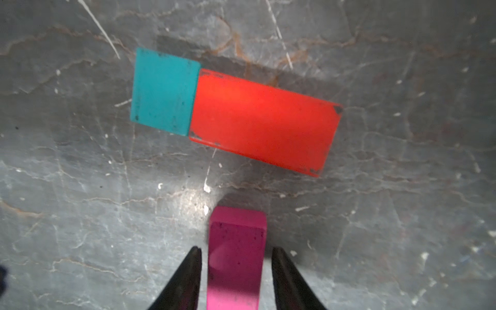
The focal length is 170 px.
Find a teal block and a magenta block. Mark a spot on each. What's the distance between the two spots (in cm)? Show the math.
Teal block: at (164, 91), depth ≈ 7.5 cm
Magenta block: at (238, 228), depth ≈ 8.4 cm
Difference in the image plane ≈ 6.7 cm
Depth difference = 8.4 - 7.5 = 0.9 cm
Total distance = √(difference in the image plane² + depth difference²) = √(6.7² + 0.9²) = 6.8 cm
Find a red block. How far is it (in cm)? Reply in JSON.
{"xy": [264, 121], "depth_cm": 7.1}
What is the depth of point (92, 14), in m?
0.09
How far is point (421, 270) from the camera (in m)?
0.09
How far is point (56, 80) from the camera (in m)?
0.10
